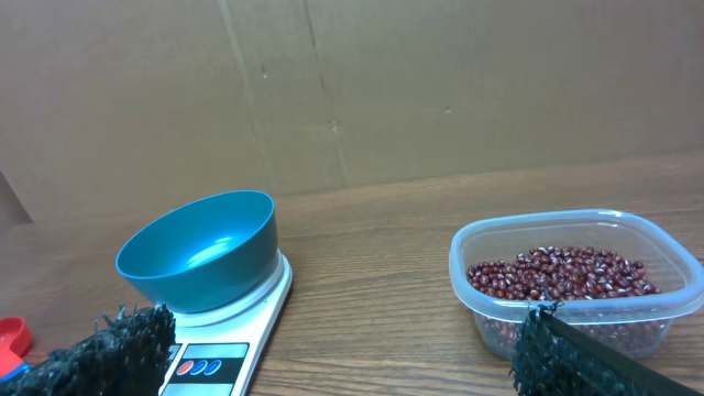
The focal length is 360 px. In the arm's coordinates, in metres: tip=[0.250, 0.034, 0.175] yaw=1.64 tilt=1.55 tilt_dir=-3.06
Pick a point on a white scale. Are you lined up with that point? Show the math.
White scale: pixel (223, 334)
Where the gripper would land if it went straight down: below the image
Gap right in the image ≈ -0.158 m
Gap up in the image ≈ 0.178 m
Image right, in the arm's axes = (cos(yaw), sin(yaw)) = (cos(1.64), sin(1.64)) = (-0.069, 0.998)
Image up, in the arm's axes = (-sin(yaw), cos(yaw)) = (-0.998, -0.069)
Move = gap right * image right + gap up * image up = -0.158 * (-0.069, 0.998) + 0.178 * (-0.998, -0.069) = (-0.167, -0.170) m
Goal = tip + move = (0.250, 0.034) + (-0.167, -0.170) = (0.083, -0.136) m
Distance to move = sqrt((-0.167)^2 + (-0.170)^2) = 0.238 m
Lined up (within 0.02 m)? 0.238 >= 0.02, so no
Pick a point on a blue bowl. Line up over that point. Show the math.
Blue bowl: pixel (228, 227)
Where the gripper would land if it went straight down: below the image
Gap right in the image ≈ -0.186 m
Gap up in the image ≈ 0.323 m
Image right, in the arm's axes = (cos(yaw), sin(yaw)) = (cos(1.64), sin(1.64)) = (-0.069, 0.998)
Image up, in the arm's axes = (-sin(yaw), cos(yaw)) = (-0.998, -0.069)
Move = gap right * image right + gap up * image up = -0.186 * (-0.069, 0.998) + 0.323 * (-0.998, -0.069) = (-0.310, -0.208) m
Goal = tip + move = (0.250, 0.034) + (-0.310, -0.208) = (-0.060, -0.174) m
Distance to move = sqrt((-0.310)^2 + (-0.208)^2) = 0.373 m
Lined up before moving (within 0.02 m)? 0.373 >= 0.02, so no
